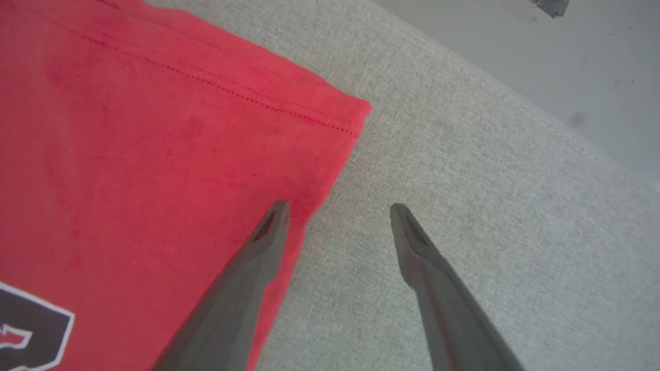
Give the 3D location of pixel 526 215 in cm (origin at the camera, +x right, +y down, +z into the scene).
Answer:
(12.1, 1.9, 15.4)

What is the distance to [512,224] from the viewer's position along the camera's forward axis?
0.501ft

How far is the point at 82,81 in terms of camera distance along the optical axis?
11.5cm

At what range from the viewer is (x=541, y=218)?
15.6 centimetres

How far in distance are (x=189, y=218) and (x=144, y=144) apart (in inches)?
1.77

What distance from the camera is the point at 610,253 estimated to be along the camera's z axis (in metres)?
0.164

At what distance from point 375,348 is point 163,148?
16.0 cm

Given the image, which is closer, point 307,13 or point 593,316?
point 307,13

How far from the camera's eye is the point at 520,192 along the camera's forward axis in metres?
0.154

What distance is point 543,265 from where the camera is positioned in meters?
0.156

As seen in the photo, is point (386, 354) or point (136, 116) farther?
point (386, 354)

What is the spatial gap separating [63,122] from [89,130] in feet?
0.038

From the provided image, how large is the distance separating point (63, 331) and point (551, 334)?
28.9 cm

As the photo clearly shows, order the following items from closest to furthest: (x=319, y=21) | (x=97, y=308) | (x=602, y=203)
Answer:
(x=97, y=308) < (x=319, y=21) < (x=602, y=203)

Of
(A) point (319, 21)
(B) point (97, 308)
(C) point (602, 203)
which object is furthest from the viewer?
(C) point (602, 203)

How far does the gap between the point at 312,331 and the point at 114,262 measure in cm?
10.4

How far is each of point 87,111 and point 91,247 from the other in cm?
6.5

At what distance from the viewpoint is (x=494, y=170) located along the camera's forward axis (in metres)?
0.151

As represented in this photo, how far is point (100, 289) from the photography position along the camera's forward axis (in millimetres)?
112

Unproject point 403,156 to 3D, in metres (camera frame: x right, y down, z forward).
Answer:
(0.042, -0.016, 0.144)

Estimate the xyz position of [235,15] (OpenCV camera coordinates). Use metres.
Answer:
(-0.051, -0.092, 0.136)

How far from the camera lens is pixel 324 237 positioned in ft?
0.455

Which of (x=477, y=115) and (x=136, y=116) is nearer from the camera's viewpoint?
(x=136, y=116)
